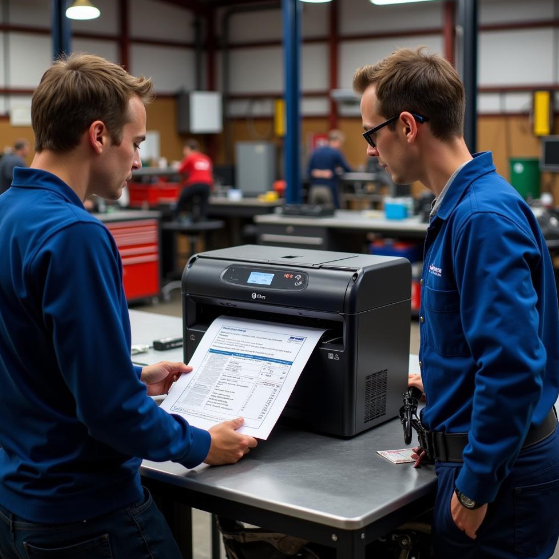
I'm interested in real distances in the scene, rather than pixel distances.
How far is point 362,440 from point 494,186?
0.60 metres

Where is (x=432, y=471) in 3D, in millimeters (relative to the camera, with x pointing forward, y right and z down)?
(1511, 289, 362)

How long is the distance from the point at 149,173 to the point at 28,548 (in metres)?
8.46

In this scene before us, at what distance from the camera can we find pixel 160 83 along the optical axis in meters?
12.0

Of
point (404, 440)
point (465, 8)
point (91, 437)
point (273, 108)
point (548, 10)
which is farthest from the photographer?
point (273, 108)

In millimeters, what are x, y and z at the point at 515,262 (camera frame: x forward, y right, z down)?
(1271, 375, -26)

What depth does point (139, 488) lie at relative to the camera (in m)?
1.38

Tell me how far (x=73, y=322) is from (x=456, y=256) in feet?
2.06

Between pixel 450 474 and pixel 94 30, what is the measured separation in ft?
34.9

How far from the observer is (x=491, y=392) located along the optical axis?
126 centimetres

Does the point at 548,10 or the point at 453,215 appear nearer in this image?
the point at 453,215

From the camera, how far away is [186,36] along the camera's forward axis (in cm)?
1232

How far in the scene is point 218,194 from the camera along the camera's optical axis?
9.47 m

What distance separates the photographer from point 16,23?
33.5ft

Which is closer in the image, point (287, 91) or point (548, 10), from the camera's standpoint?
point (287, 91)

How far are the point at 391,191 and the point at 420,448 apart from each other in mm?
6309

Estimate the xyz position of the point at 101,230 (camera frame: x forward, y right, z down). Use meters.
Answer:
(1.23, -0.27, -0.08)

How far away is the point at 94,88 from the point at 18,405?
0.53 meters

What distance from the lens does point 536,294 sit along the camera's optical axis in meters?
1.33

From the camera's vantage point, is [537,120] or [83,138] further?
[537,120]

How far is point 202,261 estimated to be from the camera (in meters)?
1.86

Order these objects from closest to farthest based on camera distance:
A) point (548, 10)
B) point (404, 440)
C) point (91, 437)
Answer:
point (91, 437) → point (404, 440) → point (548, 10)

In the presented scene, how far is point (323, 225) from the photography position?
6.22 metres
